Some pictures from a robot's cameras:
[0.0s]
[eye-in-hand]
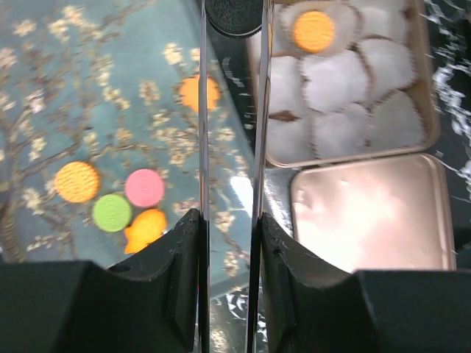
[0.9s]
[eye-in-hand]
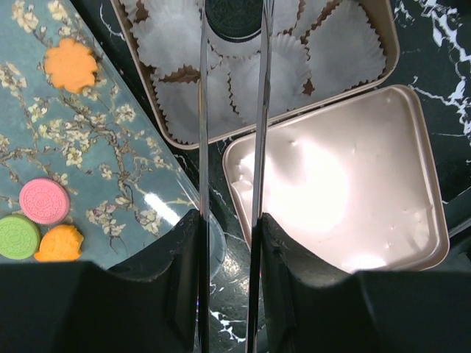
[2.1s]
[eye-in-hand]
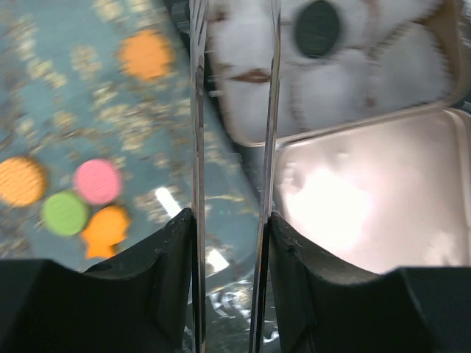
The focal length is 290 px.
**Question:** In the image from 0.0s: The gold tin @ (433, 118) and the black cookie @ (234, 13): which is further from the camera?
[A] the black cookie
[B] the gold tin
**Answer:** B

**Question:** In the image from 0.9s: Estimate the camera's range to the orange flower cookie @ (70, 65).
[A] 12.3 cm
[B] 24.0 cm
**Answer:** B

